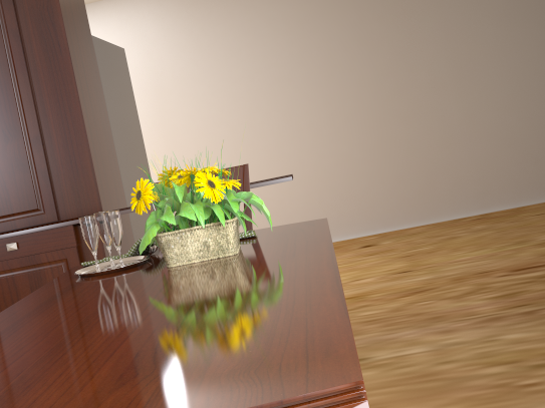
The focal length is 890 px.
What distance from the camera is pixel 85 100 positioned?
14.4 ft

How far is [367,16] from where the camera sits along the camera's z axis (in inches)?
295

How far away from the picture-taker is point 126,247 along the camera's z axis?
4693mm

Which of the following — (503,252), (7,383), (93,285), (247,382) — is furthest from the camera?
(503,252)

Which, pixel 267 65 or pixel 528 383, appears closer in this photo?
pixel 528 383

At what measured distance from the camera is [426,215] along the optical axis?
7.62 metres

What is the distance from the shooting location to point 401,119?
755cm

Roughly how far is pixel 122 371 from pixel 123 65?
463 cm

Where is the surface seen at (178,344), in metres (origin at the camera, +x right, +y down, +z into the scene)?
(-0.13, 0.20, 1.26)

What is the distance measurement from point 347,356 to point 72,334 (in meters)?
0.62

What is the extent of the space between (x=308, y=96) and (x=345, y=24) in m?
0.68

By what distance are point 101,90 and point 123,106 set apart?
21.1 inches

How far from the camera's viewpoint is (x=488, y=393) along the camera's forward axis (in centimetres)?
319

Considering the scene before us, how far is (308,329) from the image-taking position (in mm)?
1204

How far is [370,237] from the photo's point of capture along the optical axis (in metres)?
7.50

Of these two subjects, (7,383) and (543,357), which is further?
(543,357)

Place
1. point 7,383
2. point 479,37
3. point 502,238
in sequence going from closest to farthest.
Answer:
point 7,383
point 502,238
point 479,37

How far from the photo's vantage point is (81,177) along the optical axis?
431 cm

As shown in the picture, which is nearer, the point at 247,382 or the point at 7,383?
the point at 247,382

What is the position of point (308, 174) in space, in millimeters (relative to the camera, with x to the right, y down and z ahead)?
(302, -251, 7623)

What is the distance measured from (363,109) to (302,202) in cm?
94

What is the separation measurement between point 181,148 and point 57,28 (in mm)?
3424

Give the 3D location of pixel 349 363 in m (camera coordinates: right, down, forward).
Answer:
(0.08, 0.17, 1.01)
